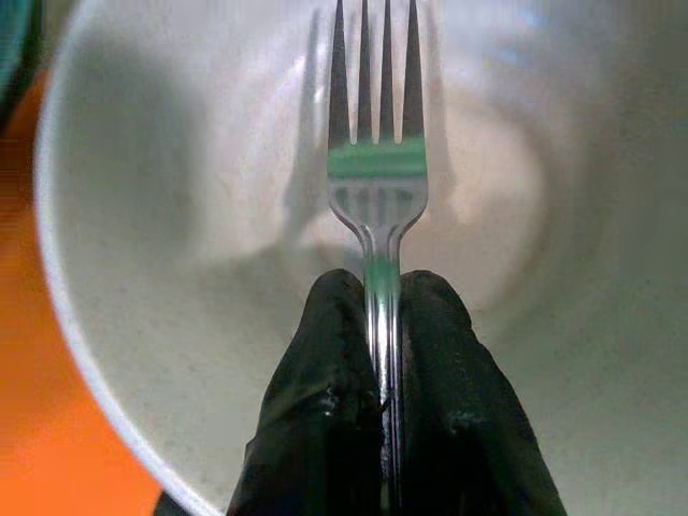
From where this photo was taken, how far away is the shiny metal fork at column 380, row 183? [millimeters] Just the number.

104

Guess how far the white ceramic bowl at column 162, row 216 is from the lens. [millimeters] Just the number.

117

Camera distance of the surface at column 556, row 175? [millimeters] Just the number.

124

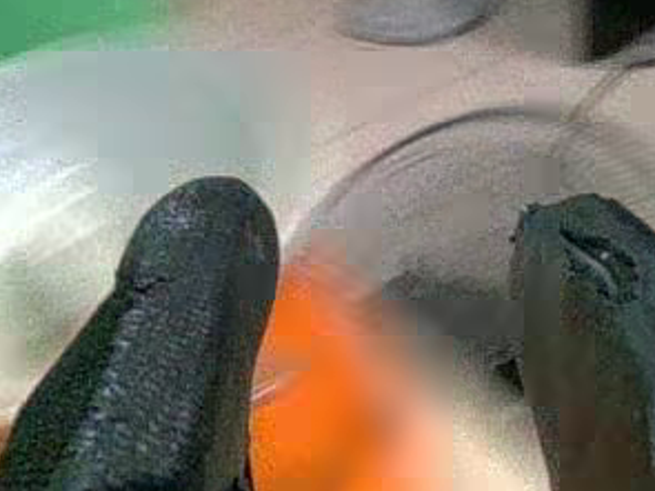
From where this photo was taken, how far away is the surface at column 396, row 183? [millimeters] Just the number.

727

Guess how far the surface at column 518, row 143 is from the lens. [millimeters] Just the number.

708

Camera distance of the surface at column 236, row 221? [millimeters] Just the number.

88

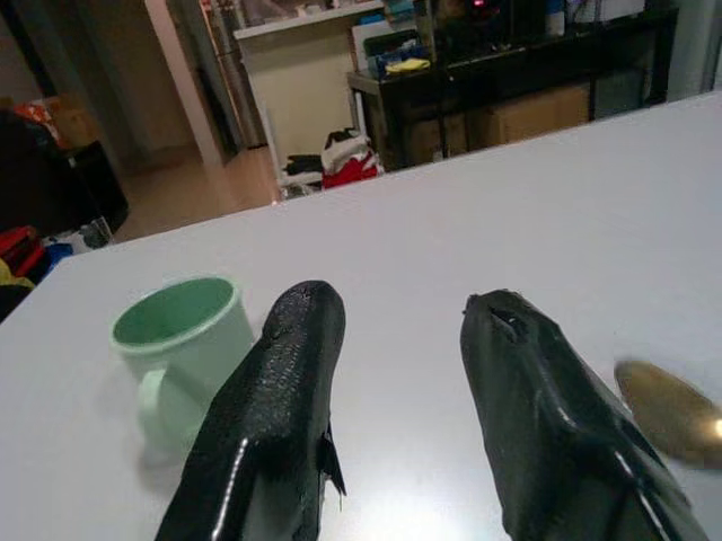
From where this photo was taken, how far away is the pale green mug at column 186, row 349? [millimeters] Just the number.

264

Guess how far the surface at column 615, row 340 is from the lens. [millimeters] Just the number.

304

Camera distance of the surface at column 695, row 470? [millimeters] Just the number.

220

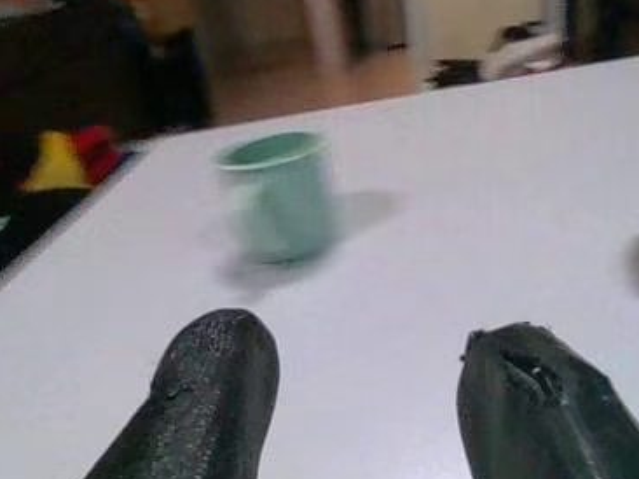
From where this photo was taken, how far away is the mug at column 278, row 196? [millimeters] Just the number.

490

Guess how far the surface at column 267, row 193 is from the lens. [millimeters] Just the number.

488

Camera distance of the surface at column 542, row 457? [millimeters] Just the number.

71

